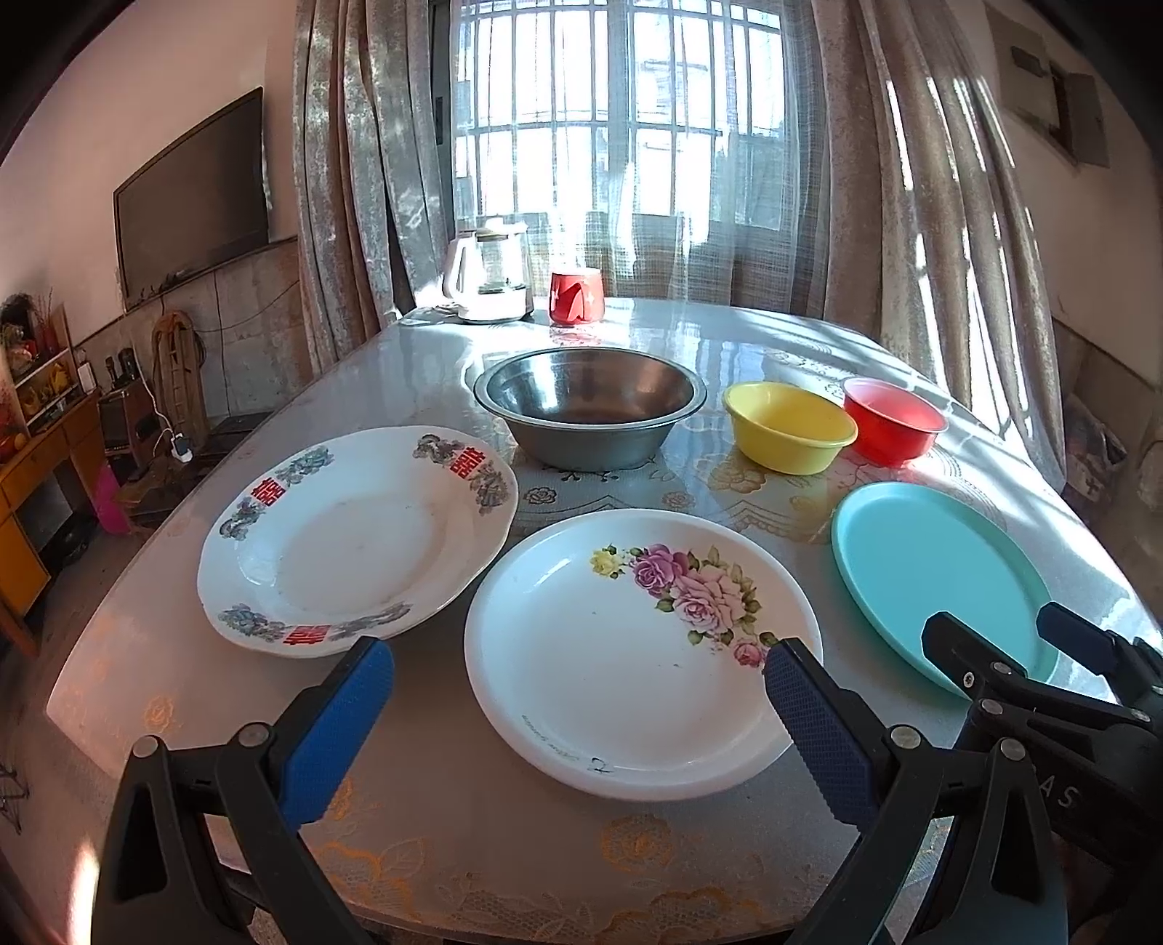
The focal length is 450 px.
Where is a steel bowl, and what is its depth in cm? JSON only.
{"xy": [589, 408], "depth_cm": 38.8}
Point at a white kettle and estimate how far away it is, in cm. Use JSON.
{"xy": [491, 280], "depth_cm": 68.8}
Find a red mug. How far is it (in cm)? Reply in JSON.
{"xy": [576, 296], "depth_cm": 62.9}
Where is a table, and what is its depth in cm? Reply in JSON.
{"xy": [436, 798], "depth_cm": 14.2}
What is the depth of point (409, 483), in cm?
28.5
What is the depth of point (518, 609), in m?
0.200
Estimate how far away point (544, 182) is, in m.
0.957
